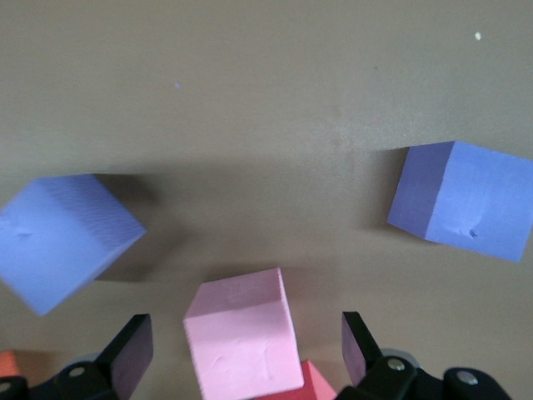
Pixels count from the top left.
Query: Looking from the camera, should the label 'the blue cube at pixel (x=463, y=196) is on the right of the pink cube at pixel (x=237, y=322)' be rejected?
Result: no
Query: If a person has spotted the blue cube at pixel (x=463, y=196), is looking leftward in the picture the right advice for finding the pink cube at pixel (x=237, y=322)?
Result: yes
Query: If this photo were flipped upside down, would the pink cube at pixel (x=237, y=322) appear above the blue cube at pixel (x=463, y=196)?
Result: yes
